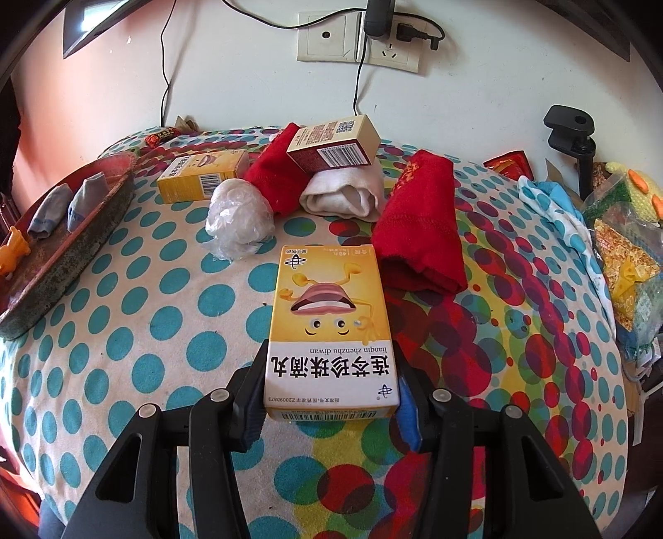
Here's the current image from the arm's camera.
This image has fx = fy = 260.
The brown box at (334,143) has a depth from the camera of 153 millimeters.
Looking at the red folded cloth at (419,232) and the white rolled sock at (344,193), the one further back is the white rolled sock.
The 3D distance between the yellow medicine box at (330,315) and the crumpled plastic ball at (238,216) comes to 93 millimeters.
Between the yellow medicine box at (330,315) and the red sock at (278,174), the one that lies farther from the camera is the red sock.
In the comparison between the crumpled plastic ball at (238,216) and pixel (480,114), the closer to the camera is the crumpled plastic ball at (238,216).
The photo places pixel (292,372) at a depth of 90 millimeters.
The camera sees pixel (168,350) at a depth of 122 millimeters.
